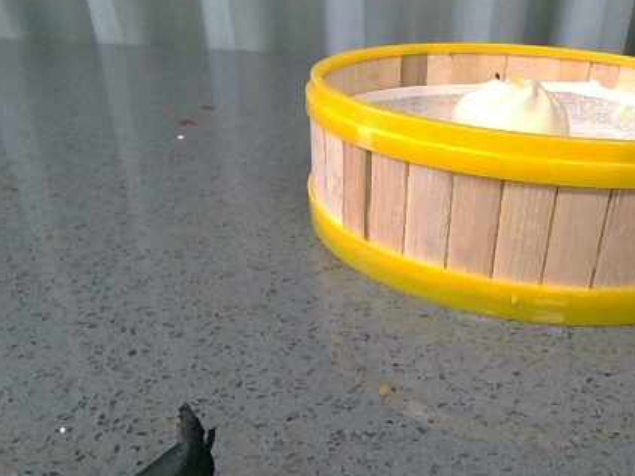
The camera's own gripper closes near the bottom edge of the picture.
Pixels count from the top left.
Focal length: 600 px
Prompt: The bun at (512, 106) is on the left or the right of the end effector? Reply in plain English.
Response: Right for the bun at (512, 106).

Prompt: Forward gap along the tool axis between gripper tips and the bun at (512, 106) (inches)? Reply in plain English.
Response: 8.3 inches along the approach axis.

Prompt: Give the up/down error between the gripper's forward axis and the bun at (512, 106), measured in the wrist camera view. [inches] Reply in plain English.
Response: It's 0.8 inches up.

